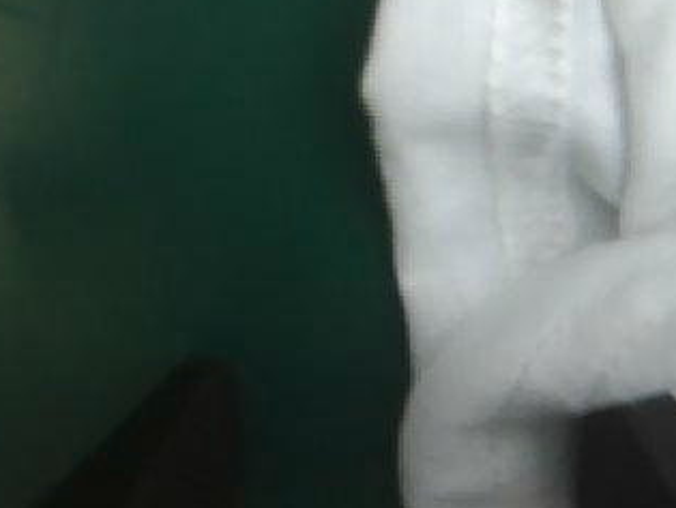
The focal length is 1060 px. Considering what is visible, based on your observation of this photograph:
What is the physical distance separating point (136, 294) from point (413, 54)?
0.044m

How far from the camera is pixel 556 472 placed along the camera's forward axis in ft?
0.393

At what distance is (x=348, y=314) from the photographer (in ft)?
0.397

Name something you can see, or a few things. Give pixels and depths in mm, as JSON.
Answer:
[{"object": "T-shirt", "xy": [503, 256], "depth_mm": 110}]

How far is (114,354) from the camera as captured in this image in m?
0.125

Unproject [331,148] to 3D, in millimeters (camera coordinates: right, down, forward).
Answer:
(-1, -11, 113)

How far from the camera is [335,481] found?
13.1 cm

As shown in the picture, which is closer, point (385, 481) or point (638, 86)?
point (638, 86)

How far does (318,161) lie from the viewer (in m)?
0.114

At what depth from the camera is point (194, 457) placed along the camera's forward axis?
0.101 m

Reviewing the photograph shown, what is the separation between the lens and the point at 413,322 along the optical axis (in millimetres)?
114

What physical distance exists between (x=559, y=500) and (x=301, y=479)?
0.031m

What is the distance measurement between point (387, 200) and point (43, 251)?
0.129ft

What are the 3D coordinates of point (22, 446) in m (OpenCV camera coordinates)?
(-0.037, 0.023, 0.131)

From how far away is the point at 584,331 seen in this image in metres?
0.109
